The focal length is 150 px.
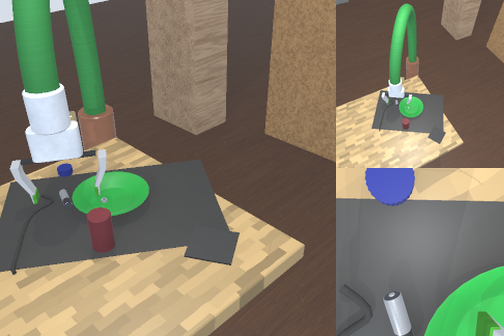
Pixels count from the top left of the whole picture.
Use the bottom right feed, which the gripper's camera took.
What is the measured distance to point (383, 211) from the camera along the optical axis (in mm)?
109

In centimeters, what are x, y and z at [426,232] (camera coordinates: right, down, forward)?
(0.5, -1.5, 11.5)

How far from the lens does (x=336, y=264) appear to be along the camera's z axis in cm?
11.3

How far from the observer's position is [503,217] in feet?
0.39

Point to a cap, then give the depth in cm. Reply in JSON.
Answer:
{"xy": [390, 178], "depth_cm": 9.3}

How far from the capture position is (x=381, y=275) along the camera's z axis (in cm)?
11.8

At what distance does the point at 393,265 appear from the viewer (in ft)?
0.38

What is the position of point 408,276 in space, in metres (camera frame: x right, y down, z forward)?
(-0.009, 0.020, 0.120)

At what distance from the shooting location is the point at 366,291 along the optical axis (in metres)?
0.12

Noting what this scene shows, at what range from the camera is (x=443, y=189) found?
110 millimetres

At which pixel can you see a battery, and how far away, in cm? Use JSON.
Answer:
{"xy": [400, 323], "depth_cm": 11.1}

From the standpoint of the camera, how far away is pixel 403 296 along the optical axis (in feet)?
0.40
